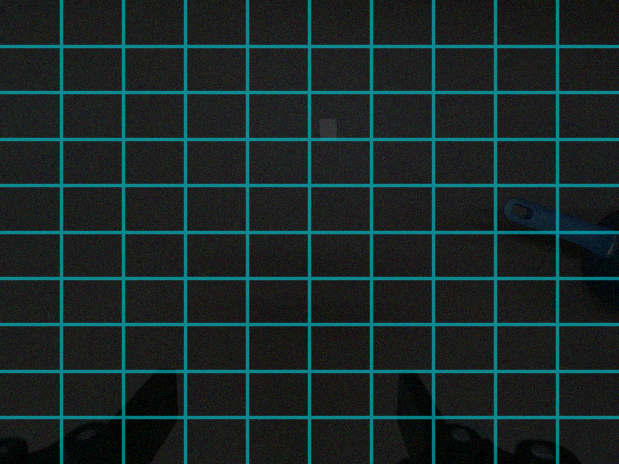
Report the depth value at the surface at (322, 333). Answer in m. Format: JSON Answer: {"result_m": 0.592}
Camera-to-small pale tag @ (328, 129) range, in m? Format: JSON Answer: {"result_m": 0.544}
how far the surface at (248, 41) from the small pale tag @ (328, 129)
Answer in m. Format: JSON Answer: {"result_m": 0.168}
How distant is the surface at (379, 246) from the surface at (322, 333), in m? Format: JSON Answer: {"result_m": 0.163}
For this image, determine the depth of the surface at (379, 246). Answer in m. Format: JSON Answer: {"result_m": 0.568}
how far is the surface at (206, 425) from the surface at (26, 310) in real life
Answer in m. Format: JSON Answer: {"result_m": 0.348}
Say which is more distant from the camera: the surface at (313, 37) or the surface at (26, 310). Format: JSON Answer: {"result": "surface at (26, 310)"}
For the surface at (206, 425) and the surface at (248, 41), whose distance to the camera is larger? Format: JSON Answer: {"result": "surface at (206, 425)"}
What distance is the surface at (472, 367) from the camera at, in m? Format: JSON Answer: {"result_m": 0.591}
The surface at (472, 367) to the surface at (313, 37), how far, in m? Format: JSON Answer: {"result_m": 0.554}
